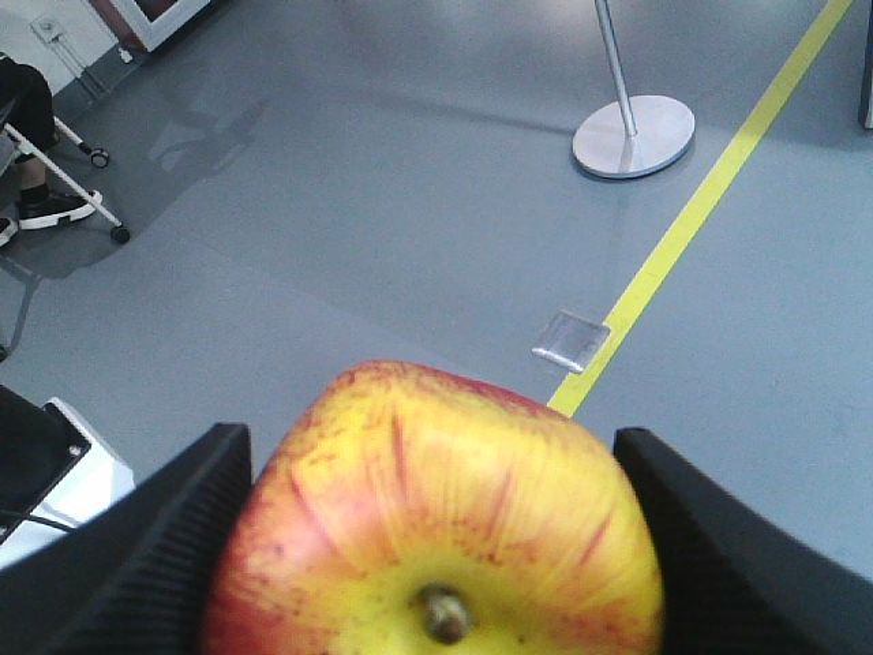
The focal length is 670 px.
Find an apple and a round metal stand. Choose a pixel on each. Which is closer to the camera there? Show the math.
Apple: pixel (431, 512), depth ≈ 8.9 cm
Round metal stand: pixel (637, 135), depth ≈ 163.5 cm
Comparison: 8.9 < 163.5
Closer to the camera: apple
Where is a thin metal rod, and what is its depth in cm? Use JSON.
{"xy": [619, 78], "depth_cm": 153.7}
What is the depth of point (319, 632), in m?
0.088
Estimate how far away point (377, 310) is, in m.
1.633
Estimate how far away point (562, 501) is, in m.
0.092
